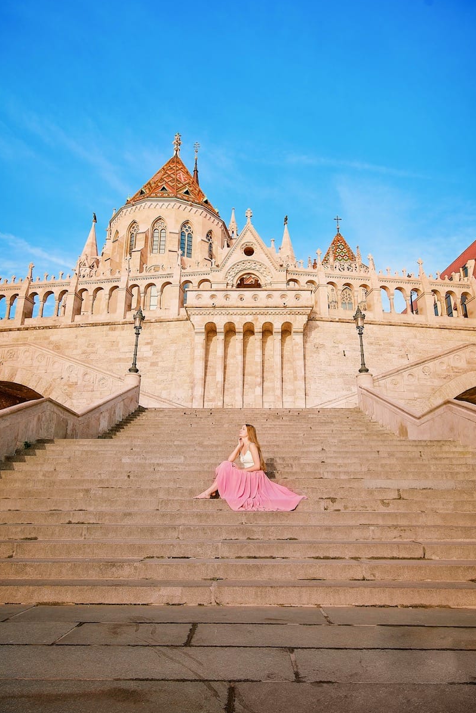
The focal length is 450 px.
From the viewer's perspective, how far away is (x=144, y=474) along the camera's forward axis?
803cm

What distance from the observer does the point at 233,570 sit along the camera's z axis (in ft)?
14.8

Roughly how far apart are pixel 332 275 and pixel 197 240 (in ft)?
45.5

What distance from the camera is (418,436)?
11434 mm

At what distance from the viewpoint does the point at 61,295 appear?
28816 millimetres

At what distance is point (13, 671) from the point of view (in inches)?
101

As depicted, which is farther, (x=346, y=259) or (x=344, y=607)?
(x=346, y=259)

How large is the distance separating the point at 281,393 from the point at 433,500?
15.6m

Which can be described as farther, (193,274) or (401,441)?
(193,274)

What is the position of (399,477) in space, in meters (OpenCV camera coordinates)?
(2.86, 2.14, 7.88)

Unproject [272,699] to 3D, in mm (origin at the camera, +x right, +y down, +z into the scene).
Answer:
(176, 1738, 2237)

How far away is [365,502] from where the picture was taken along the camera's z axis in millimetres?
6402

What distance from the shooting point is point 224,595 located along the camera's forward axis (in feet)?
13.2

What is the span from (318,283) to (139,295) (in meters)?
11.4

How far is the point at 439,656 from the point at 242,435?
4.66 metres

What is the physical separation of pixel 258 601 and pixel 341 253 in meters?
49.7

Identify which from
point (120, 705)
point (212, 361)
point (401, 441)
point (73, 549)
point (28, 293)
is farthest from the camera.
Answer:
point (28, 293)

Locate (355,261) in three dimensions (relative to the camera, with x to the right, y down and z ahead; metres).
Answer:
(12.38, -10.04, 47.44)

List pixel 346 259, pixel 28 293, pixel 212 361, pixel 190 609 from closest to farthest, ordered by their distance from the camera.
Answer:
1. pixel 190 609
2. pixel 212 361
3. pixel 28 293
4. pixel 346 259

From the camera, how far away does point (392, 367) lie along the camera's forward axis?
24175 mm

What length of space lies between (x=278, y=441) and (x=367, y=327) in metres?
16.0

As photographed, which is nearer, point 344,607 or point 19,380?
point 344,607

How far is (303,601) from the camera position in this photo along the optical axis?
402cm
